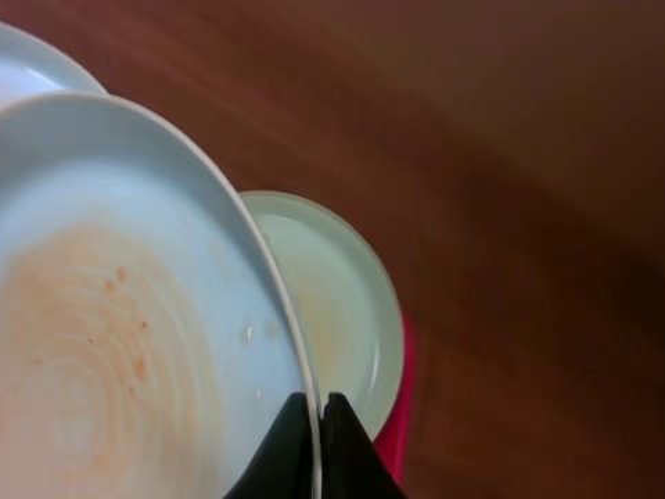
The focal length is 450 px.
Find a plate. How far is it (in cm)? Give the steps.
Location: (337, 279)
Opposite edges: (300, 198), (386, 417)
Apparent span = √((386 - 300)² + (417 - 198)²) = 235 px
Actual span ≈ 16.3 cm
Distance from the camera = focal length · actual span / apparent span = 450 · 16.3 / 235 = 31.2 cm
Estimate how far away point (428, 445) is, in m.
0.34
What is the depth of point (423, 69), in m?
0.51
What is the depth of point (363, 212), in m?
0.40
